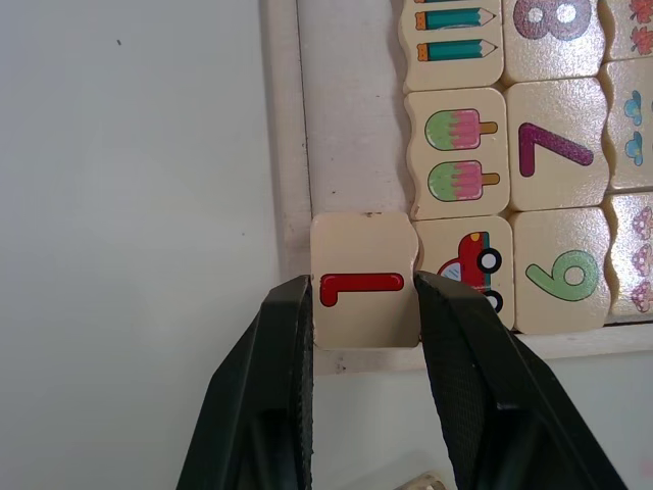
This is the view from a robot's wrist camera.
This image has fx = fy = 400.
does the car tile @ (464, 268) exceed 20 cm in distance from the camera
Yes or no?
No.
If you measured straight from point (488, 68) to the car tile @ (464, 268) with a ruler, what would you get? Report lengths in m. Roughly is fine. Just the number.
0.06
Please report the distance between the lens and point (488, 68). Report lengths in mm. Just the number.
110
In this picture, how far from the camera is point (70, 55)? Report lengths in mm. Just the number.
112
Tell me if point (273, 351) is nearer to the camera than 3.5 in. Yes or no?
Yes.
